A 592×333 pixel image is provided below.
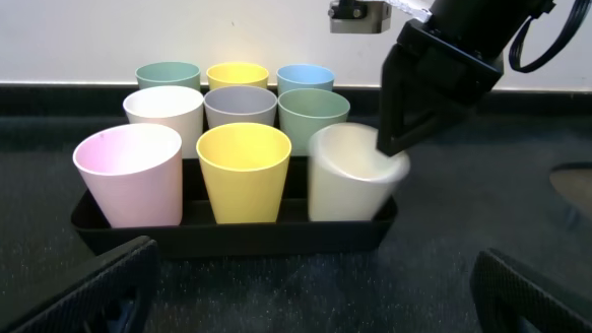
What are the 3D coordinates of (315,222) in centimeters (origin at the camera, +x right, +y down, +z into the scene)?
(1.6, 4.5, 26.5)

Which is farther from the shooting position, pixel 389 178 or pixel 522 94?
pixel 522 94

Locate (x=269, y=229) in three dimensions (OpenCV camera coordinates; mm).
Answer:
(-21, 51, 265)

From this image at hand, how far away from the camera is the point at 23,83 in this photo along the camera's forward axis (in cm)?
42.1

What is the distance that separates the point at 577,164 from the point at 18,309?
0.580 meters

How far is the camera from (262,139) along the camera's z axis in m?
0.296

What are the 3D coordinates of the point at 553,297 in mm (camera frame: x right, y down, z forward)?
(55, 28, 70)

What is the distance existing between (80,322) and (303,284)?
212 mm

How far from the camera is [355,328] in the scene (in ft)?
0.769

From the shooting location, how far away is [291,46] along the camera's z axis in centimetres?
44.8

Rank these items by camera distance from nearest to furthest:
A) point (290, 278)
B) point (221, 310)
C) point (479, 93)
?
point (479, 93), point (221, 310), point (290, 278)

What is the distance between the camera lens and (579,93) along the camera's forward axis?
0.553 m

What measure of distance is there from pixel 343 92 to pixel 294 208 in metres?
0.224

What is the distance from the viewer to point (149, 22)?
408 millimetres

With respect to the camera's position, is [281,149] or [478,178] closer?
[281,149]

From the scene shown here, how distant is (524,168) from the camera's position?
1.402 ft

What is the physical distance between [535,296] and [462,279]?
228mm

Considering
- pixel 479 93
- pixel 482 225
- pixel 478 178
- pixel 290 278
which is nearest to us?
pixel 479 93

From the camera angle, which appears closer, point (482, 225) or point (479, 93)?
point (479, 93)

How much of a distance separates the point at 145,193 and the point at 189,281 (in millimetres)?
76

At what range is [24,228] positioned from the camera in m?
0.289

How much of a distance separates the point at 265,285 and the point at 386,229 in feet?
0.360

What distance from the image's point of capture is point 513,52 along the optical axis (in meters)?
0.213
